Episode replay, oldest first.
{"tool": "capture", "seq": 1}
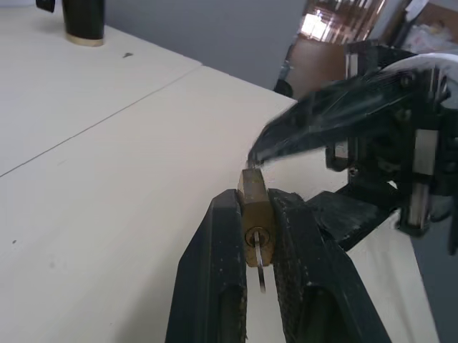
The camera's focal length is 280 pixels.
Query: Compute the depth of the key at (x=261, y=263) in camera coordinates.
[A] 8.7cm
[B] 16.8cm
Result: A
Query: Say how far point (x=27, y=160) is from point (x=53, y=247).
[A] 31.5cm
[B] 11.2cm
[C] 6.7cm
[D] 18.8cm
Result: B
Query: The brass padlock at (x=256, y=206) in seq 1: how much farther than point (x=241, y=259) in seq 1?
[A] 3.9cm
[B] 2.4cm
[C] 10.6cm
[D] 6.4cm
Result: B
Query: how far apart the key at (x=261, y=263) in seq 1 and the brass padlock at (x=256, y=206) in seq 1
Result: 1.7cm
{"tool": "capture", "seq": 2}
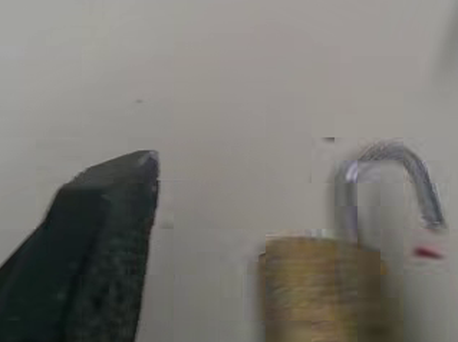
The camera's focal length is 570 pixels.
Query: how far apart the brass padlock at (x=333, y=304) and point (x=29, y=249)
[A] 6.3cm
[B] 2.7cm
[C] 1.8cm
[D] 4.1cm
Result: A
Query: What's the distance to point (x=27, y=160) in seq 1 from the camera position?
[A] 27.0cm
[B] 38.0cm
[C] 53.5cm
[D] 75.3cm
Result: A
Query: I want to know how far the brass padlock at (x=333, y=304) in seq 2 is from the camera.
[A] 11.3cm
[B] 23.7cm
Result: A
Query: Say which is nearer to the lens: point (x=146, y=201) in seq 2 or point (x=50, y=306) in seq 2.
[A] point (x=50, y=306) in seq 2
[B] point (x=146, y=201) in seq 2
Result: A
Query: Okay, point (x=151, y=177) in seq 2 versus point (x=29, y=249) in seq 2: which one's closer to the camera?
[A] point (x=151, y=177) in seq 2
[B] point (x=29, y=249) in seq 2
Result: B
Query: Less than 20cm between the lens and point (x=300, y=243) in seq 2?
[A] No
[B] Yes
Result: B
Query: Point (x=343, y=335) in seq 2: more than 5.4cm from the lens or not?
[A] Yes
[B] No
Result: A
